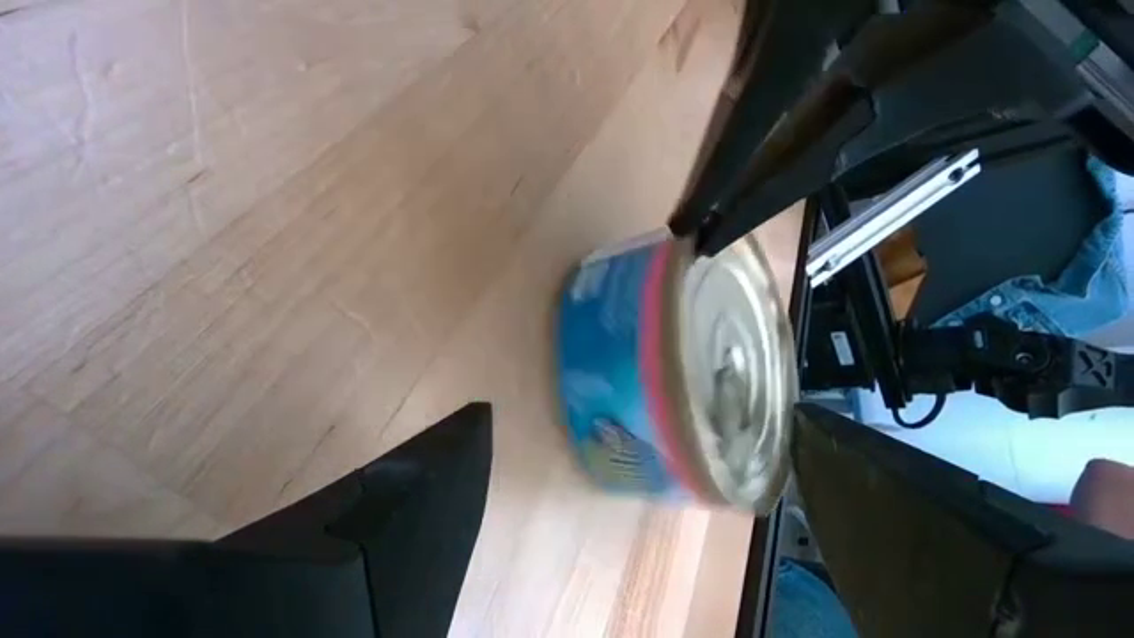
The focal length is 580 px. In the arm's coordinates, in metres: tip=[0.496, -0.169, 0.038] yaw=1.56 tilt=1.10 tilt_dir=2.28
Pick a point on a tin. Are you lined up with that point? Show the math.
Tin: pixel (683, 381)
Going straight down, the gripper lands at: (468, 436)
Gap right in the picture ≈ 0.025 m
Gap up in the picture ≈ 0.012 m
Picture right, in the arm's axes = (cos(yaw), sin(yaw)) = (cos(1.56), sin(1.56)) = (0.011, 1.000)
Picture up, in the arm's axes = (-sin(yaw), cos(yaw)) = (-1.000, 0.011)
Move = gap right × picture right + gap up × picture up = 0.025 × (0.011, 1.000) + 0.012 × (-1.000, 0.011) = (-0.012, 0.025) m
Target = tip + move = (0.496, -0.169) + (-0.012, 0.025) = (0.484, -0.144) m
Distance to move = √((-0.012)² + 0.025²) = 0.028 m
Lined up (within 0.02 m)? 0.028 ≥ 0.02, so no
